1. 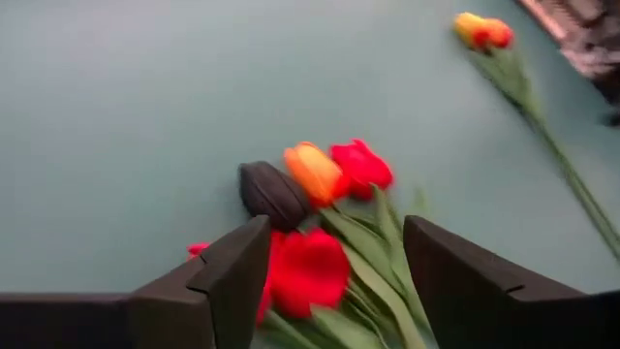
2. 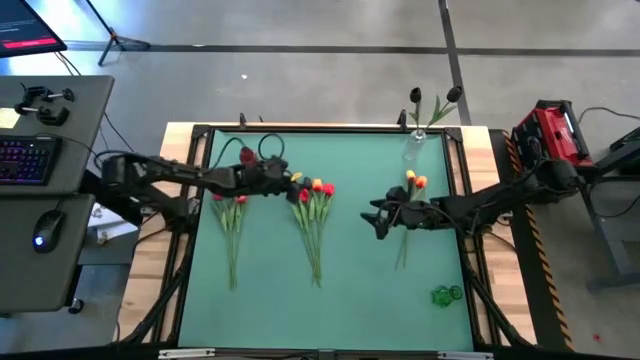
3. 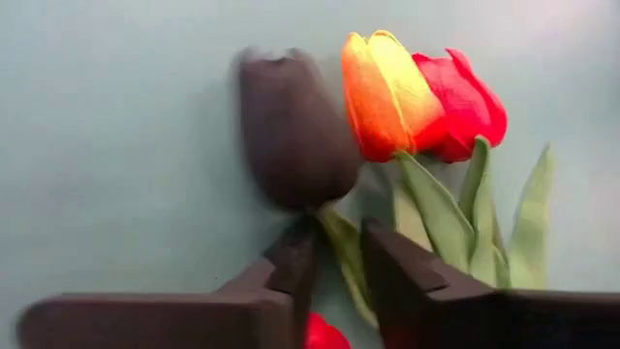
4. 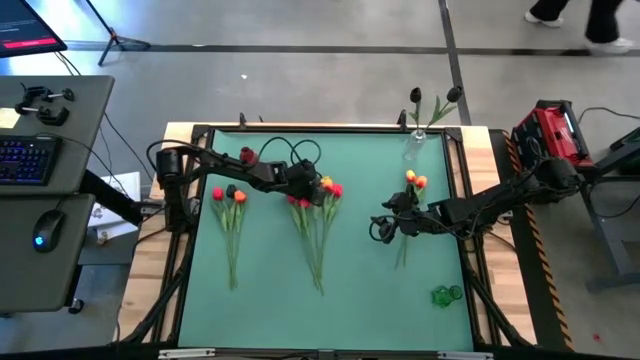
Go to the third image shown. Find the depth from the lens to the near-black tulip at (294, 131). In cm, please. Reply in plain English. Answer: That's 9.1 centimeters.
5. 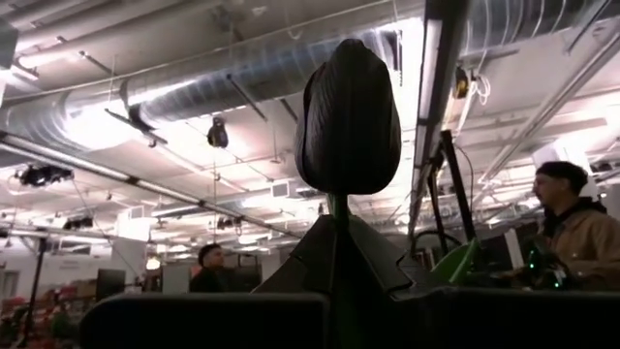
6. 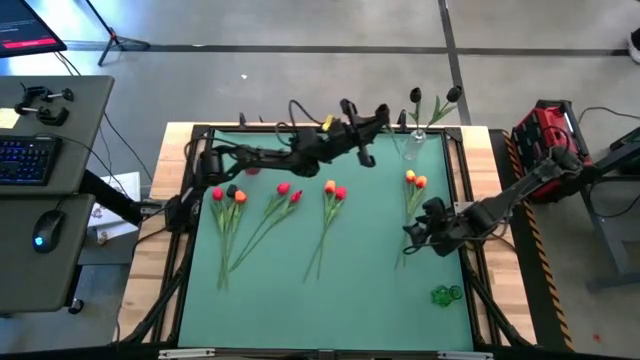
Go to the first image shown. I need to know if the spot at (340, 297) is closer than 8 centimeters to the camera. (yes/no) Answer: no
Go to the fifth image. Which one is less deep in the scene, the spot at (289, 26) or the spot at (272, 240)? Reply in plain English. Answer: The spot at (289, 26) sits closer.
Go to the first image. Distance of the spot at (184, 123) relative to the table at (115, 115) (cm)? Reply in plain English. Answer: Roughly 3.7 centimeters in a straight line.
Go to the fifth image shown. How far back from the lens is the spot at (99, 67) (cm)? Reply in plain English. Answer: Looks like 269.5 centimeters.
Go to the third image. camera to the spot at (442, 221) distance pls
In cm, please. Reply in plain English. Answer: Looks like 11.2 centimeters.
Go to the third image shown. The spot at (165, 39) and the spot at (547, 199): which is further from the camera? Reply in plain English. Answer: The spot at (547, 199), it's more distant.
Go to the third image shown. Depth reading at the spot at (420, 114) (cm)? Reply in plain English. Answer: It's about 9.8 centimeters away.
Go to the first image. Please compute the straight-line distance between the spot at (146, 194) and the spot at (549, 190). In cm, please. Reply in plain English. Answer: Approximately 37.7 centimeters.
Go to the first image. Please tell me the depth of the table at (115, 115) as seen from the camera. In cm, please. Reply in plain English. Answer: Depth: 18.0 centimeters.
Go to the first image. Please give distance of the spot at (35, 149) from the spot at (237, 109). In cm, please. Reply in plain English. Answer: The distance is about 11.2 centimeters.
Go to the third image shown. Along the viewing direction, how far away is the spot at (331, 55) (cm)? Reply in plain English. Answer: Roughly 11.6 centimeters.
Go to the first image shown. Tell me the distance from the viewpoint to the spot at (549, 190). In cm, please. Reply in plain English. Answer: About 32.9 centimeters.
